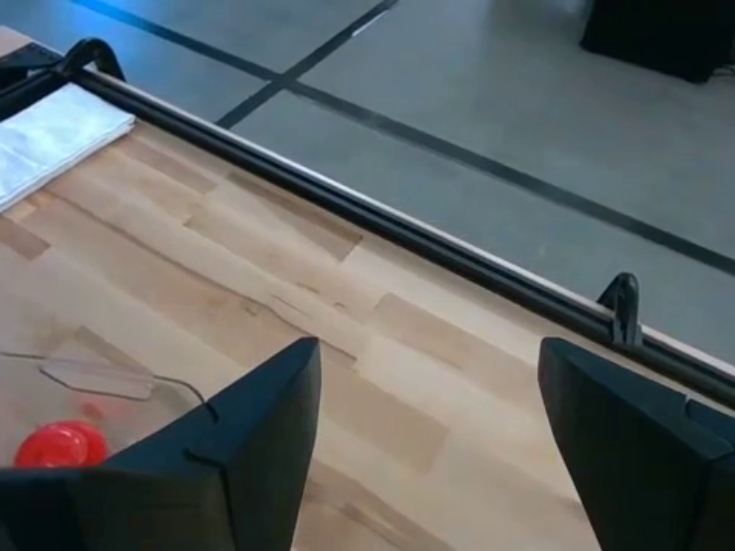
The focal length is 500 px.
Along the camera's viewing axis, the surface at (311, 84) is 2.16m out.
From where the picture was taken, the surface at (438, 296) is about 0.47m away.
From where the picture was taken, the surface at (55, 273) is about 0.48m away.
